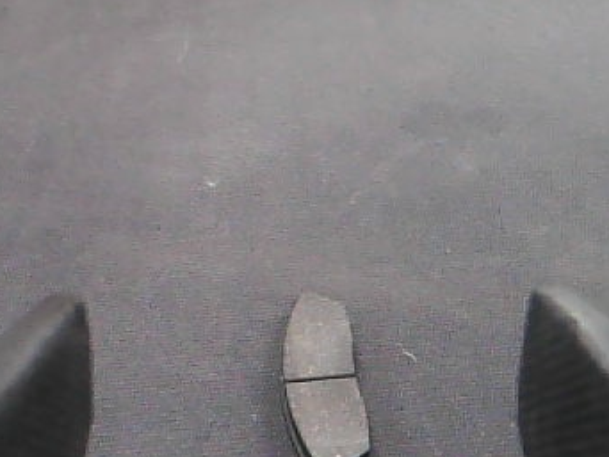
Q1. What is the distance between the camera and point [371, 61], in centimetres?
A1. The camera is 64.4 cm from point [371, 61].

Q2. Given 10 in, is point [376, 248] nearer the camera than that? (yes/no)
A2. no

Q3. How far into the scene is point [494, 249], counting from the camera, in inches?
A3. That's 19.1 in.

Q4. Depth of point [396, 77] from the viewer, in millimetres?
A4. It's about 624 mm away.

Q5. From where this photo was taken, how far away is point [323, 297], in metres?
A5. 0.443 m or so.

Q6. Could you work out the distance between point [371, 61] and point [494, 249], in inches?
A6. approx 8.5 in

